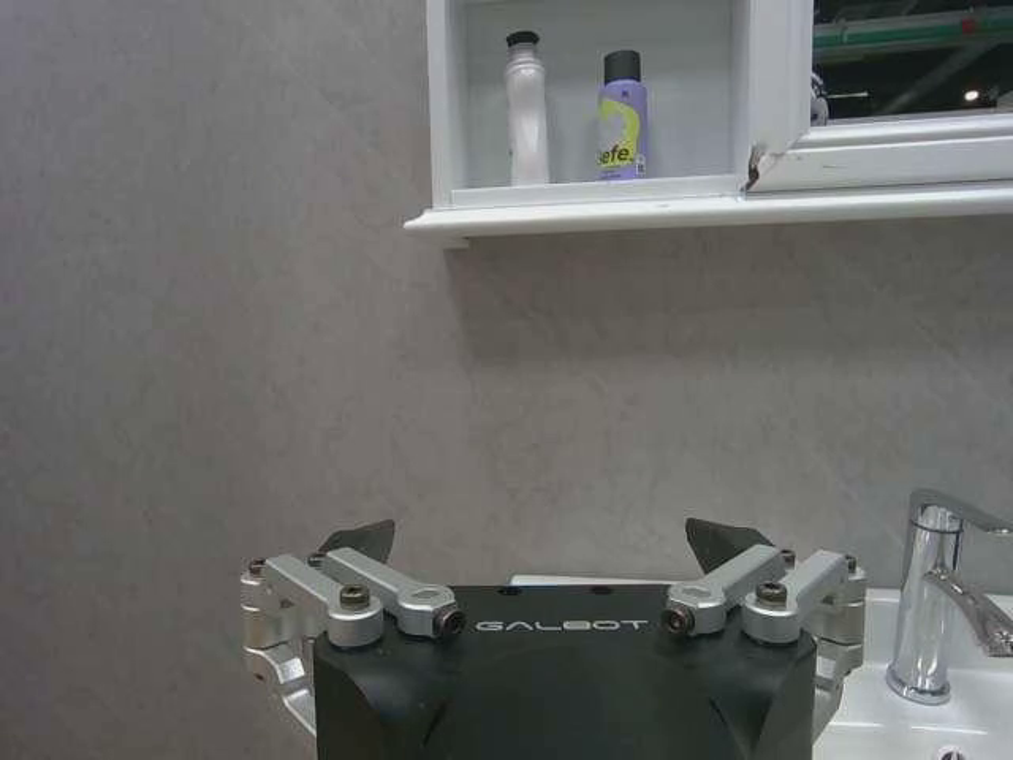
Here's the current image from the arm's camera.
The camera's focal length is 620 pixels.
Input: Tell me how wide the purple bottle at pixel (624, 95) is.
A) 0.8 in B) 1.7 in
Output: B
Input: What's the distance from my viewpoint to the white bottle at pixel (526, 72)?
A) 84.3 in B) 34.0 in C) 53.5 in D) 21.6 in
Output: D
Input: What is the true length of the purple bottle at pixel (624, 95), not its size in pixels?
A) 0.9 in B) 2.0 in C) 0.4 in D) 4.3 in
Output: D
